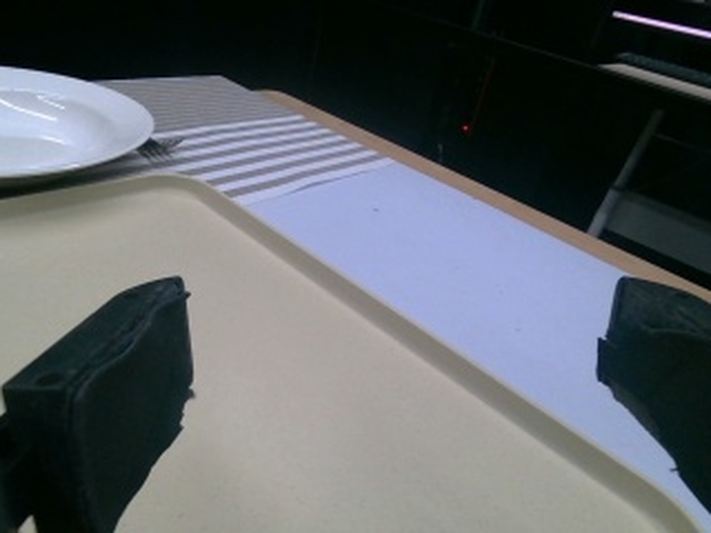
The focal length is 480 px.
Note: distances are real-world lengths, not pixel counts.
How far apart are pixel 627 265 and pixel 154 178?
411 mm

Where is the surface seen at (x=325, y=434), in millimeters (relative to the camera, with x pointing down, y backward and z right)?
(72, -207, -13)

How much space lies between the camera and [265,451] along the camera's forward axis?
0.194 m

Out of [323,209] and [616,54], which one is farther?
[616,54]

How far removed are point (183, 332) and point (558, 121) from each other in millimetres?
1797

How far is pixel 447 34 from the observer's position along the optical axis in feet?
3.892

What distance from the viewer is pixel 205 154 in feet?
1.408

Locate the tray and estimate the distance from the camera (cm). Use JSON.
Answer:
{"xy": [276, 389], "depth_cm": 22.1}

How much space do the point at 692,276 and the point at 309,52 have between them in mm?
1403

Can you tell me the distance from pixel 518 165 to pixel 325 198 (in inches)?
61.20

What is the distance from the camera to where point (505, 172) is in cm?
183.1

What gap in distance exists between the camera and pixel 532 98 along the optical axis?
1694mm

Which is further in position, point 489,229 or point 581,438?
point 489,229

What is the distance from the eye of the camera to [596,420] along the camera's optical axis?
250mm

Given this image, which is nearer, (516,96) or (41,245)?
(41,245)

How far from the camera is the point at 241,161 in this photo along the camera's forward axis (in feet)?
1.422

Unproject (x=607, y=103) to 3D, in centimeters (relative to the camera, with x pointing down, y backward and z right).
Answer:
(-52.2, -153.1, 80.5)

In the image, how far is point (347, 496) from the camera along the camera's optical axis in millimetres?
185
